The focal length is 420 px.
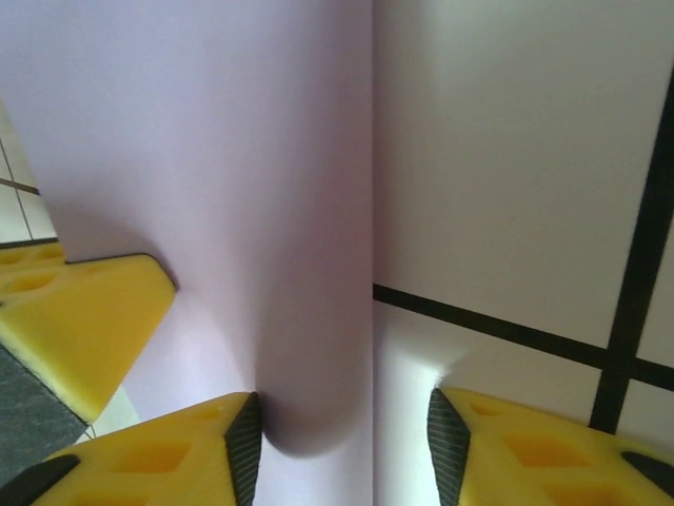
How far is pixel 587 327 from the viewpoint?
0.224 feet

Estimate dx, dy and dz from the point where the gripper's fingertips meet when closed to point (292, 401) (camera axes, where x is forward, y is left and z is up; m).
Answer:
(0.016, 0.014, -0.003)

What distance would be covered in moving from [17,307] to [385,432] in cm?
9.1

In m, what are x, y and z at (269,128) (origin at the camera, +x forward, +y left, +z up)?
(0.082, 0.013, 0.026)

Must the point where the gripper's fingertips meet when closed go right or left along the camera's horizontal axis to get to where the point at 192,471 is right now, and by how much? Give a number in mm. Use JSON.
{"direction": "left", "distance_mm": 23}

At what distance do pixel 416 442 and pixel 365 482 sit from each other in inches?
1.01

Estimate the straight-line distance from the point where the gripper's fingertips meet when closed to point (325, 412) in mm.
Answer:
15

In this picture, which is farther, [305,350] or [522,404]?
[305,350]

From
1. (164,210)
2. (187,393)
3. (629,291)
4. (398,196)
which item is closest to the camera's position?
(629,291)

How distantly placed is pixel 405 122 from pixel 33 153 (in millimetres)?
104

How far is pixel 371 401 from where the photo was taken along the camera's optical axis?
0.341 ft

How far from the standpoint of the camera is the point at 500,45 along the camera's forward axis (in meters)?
0.063

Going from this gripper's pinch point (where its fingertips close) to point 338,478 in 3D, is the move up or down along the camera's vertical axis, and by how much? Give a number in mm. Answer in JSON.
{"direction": "down", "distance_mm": 28}

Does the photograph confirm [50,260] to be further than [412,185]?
Yes

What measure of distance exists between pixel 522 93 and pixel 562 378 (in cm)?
4.9

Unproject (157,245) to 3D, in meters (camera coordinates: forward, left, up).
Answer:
(0.112, 0.048, 0.003)

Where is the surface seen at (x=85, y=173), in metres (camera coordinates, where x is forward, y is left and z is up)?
(0.110, 0.067, 0.022)

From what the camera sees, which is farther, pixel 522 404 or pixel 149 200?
pixel 149 200

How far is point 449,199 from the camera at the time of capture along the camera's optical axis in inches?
3.02

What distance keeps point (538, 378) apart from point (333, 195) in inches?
2.05

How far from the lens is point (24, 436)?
9.5 centimetres

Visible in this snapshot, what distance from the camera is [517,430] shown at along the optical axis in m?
0.070

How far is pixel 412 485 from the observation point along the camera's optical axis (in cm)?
10.7

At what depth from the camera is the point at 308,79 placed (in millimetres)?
75

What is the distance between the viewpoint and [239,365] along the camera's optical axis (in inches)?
4.56

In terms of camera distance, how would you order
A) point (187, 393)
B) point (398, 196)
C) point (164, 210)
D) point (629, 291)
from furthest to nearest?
point (187, 393)
point (164, 210)
point (398, 196)
point (629, 291)

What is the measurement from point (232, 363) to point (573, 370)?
85 millimetres
